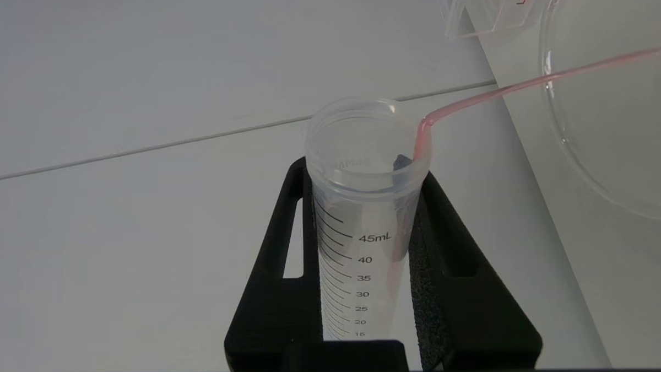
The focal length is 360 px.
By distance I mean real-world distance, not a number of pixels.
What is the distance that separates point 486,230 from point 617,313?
0.12 metres

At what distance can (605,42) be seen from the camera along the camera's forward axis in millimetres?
241

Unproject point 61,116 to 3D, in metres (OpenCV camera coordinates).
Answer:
(-0.387, -0.100, 0.505)

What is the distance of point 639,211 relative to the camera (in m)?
0.25

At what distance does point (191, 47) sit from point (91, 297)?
13.77 inches

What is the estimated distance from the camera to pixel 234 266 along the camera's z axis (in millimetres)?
395

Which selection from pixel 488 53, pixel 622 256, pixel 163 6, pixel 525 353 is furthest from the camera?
pixel 163 6

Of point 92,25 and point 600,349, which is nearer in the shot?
point 600,349

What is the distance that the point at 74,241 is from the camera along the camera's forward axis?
442 mm

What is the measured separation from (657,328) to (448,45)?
13.56 inches

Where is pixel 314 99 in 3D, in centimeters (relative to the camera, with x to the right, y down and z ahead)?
(-2.0, -10.9, 44.5)

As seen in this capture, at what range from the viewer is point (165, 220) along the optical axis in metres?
0.43

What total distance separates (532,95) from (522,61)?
0.04 m

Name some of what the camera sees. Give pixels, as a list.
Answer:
- clear test tube (362,222)

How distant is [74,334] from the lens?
1.338ft

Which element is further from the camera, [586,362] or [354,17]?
[354,17]

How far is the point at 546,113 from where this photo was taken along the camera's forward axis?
1.089 feet

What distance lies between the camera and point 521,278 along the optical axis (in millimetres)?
335
